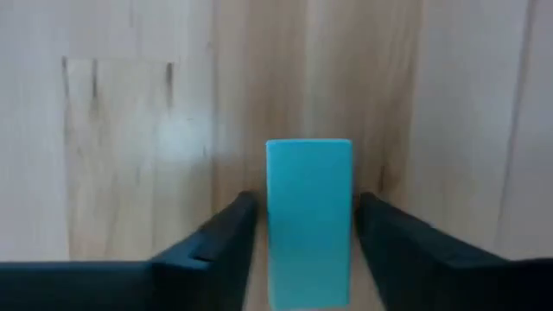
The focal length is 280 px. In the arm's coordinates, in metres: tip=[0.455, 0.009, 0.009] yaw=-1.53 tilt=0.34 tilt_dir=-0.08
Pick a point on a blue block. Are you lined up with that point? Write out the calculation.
Blue block: at (309, 215)
Where the gripper would land: (304, 206)
Gap right in the image ≈ -0.001 m
Gap up in the image ≈ 0.000 m
Image right, in the arm's axes = (cos(yaw), sin(yaw)) = (cos(-1.53), sin(-1.53)) = (0.041, -0.999)
Image up, in the arm's axes = (-sin(yaw), cos(yaw)) = (0.999, 0.041)
Move = gap right * image right + gap up * image up = -0.001 * (0.041, -0.999) + 0.000 * (0.999, 0.041) = (0.000, 0.001) m
Goal = tip + move = (0.455, 0.009) + (0.000, 0.001) = (0.455, 0.010) m
Length of the move = sqrt(0.000^2 + 0.001^2) = 0.001 m
Lined up (within 0.02 m)? 0.001 < 0.02, so yes
